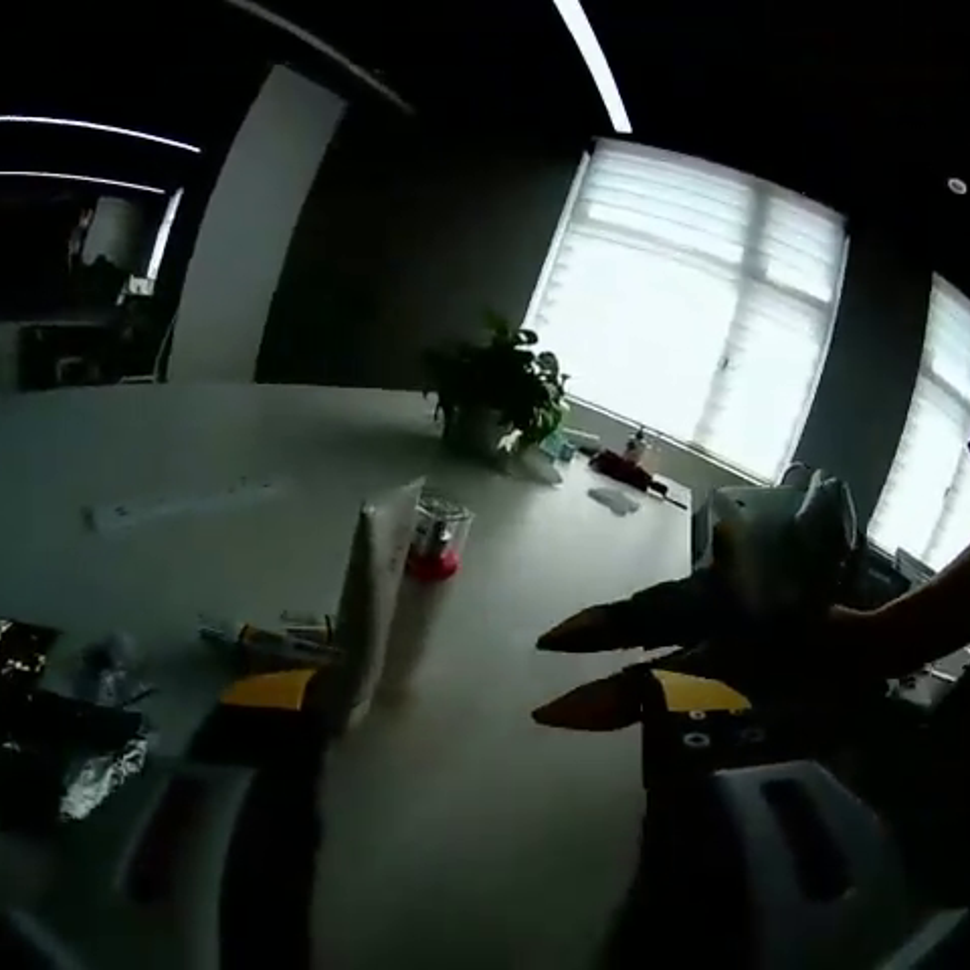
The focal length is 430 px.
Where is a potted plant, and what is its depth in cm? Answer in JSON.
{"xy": [494, 384], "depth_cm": 98.0}
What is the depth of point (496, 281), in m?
2.467
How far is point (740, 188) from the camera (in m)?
1.772
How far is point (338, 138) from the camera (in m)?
2.622
